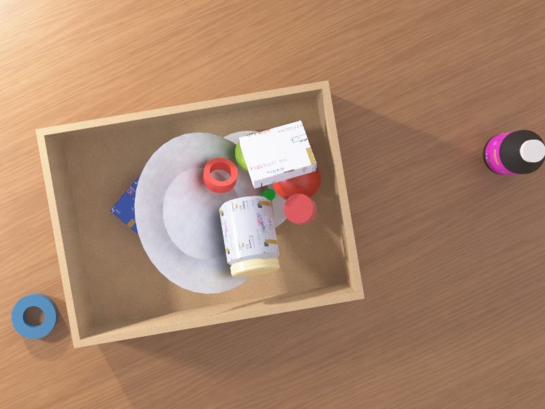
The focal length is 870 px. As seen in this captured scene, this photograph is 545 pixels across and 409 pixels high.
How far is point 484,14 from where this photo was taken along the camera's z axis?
1298 millimetres

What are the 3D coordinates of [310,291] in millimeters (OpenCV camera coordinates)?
(55, 127, 1275)

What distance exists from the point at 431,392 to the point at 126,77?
65.6 cm

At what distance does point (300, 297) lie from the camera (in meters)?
1.23

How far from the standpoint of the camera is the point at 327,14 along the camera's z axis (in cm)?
129.3

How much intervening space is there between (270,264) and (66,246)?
28.1 cm

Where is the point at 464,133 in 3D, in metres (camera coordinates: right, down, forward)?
(0.287, -0.105, 1.302)

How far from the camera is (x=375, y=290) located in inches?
51.39

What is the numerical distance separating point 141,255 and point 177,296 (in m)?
0.08

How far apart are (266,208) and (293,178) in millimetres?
55

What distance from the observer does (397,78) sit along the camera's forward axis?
129.8cm

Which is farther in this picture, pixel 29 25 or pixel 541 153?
pixel 29 25

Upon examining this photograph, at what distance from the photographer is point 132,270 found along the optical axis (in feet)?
4.25

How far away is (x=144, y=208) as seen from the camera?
3.815ft

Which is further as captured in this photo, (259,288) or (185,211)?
(259,288)

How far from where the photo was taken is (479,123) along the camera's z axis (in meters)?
1.30

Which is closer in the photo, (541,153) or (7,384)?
(541,153)
